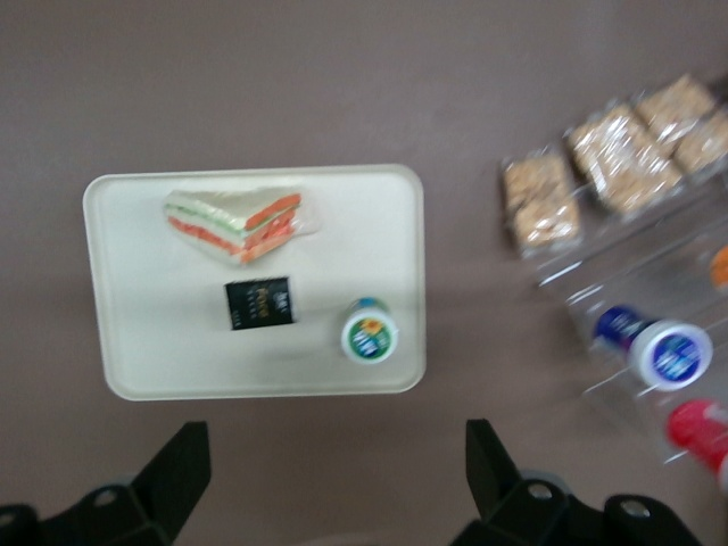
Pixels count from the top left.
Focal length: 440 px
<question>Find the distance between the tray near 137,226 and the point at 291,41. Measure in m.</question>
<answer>0.269</answer>
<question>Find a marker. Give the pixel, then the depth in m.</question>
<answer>No marker visible</answer>
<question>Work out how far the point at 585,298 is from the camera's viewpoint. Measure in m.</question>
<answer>0.519</answer>
